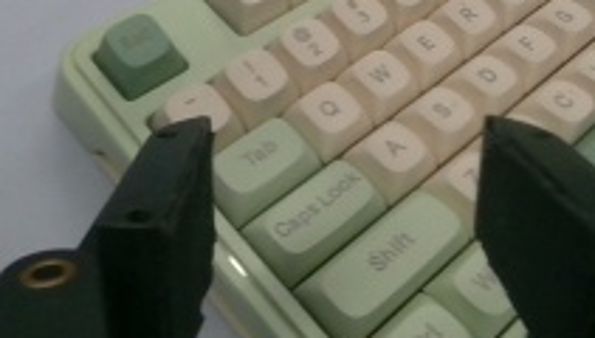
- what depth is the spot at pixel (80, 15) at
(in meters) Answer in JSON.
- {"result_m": 0.206}
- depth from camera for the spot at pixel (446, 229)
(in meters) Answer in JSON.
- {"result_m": 0.146}
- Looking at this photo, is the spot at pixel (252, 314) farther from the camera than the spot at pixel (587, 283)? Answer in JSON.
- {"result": true}
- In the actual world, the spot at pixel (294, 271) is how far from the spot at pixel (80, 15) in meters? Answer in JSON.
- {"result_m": 0.127}
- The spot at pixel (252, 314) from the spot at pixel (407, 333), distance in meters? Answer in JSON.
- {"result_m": 0.034}
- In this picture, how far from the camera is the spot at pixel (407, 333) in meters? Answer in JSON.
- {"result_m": 0.133}
